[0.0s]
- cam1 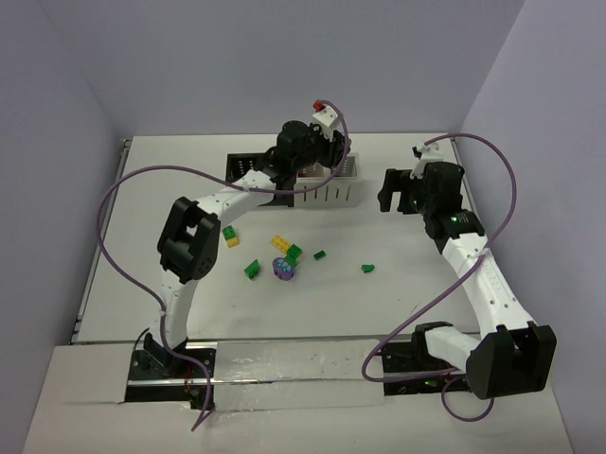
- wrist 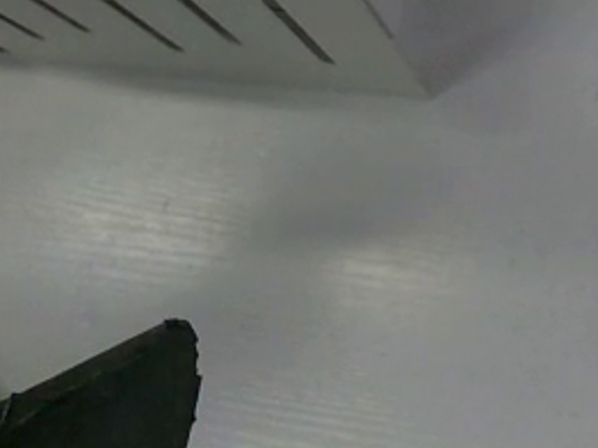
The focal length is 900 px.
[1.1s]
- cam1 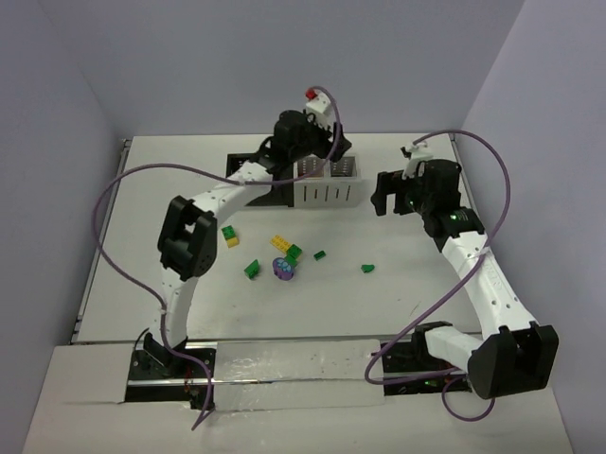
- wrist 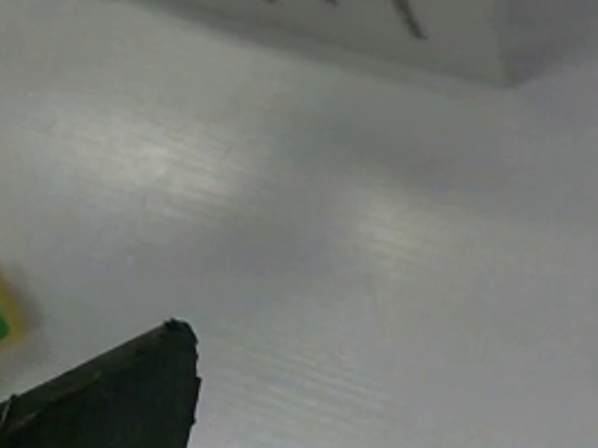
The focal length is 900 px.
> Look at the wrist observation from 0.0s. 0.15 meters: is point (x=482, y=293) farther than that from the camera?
yes
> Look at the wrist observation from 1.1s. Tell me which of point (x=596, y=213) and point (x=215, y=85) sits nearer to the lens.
point (x=596, y=213)
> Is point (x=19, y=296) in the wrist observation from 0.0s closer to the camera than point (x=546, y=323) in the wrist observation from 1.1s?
no
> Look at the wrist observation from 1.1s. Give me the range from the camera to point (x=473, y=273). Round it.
0.35 meters
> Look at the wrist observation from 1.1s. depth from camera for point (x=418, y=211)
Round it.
0.37 meters
